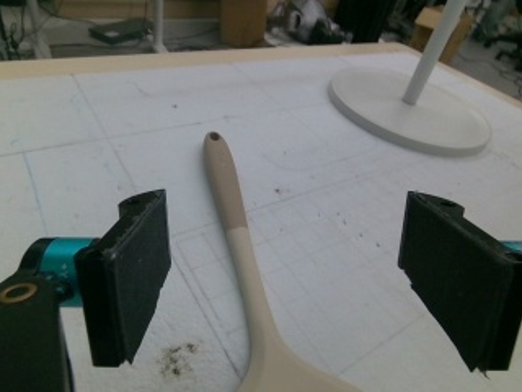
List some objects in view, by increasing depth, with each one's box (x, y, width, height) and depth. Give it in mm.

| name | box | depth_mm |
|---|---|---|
| beige spatula | [204, 132, 153, 260] | 187 |
| white round stand | [330, 69, 161, 88] | 428 |
| cardboard box | [409, 7, 64, 58] | 2833 |

